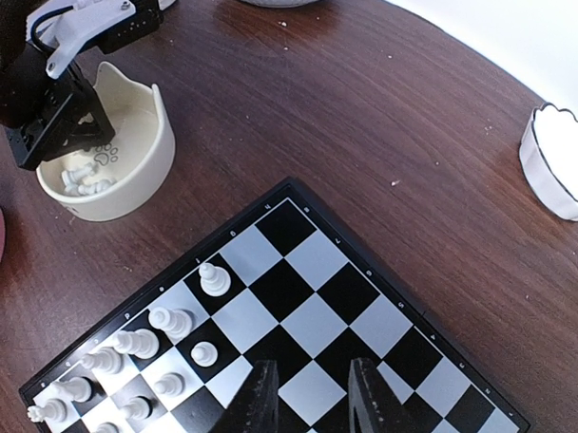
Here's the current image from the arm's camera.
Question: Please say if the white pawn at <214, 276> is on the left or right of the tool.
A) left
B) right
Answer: A)

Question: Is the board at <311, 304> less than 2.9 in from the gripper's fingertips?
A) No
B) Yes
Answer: A)

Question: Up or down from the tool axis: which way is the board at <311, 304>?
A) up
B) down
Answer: B)

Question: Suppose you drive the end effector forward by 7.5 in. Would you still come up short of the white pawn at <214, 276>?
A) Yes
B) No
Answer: B)

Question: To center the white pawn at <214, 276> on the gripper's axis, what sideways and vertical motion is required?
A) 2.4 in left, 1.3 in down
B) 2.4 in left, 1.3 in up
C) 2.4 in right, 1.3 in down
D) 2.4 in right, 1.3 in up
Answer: A)

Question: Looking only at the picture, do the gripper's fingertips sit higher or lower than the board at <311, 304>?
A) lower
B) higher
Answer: A)

